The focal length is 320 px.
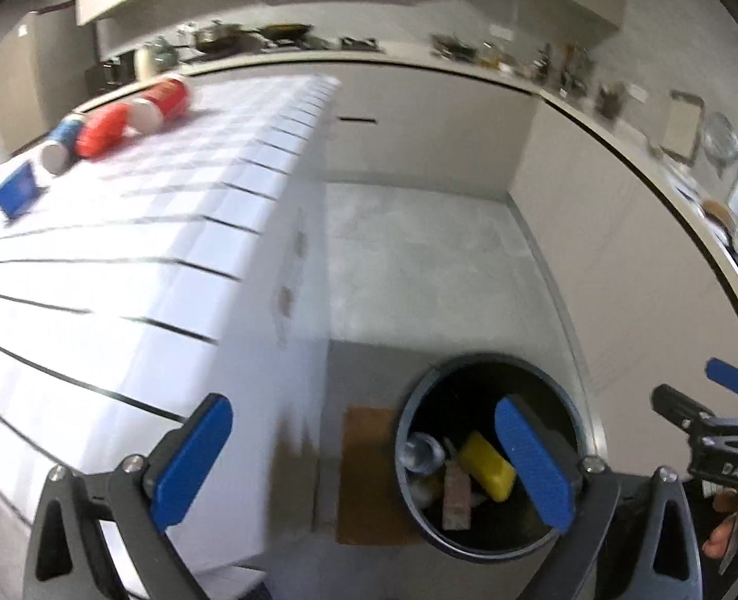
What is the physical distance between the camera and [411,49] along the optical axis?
1.431 metres

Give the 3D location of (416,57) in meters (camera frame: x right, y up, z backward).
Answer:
(0.242, 1.197, -1.199)

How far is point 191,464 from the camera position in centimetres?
7.2

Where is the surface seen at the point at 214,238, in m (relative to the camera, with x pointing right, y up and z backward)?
(-0.090, 0.037, -0.167)

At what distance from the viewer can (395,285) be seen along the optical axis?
129.9 cm

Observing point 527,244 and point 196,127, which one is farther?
point 527,244

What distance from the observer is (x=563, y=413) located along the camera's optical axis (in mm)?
309

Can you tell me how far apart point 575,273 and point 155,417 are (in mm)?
1401

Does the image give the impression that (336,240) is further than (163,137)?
Yes

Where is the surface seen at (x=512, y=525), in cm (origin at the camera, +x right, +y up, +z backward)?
(18.6, -28.5, -29.3)

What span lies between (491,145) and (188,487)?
186.1 centimetres

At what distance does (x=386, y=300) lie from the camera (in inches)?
48.91

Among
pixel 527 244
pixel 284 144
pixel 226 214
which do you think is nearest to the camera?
pixel 226 214

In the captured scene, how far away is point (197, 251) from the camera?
0.158m

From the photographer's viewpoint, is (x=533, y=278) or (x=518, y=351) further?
(x=533, y=278)

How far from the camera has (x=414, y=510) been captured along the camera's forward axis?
0.238 meters

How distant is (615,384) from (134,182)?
129.4 cm

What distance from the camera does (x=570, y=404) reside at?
12.17 inches

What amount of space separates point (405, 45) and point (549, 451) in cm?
213.7

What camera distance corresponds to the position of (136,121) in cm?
25.7

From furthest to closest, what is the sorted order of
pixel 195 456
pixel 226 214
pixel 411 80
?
pixel 411 80
pixel 226 214
pixel 195 456

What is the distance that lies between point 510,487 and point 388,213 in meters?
1.452

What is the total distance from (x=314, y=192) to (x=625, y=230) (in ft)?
3.356
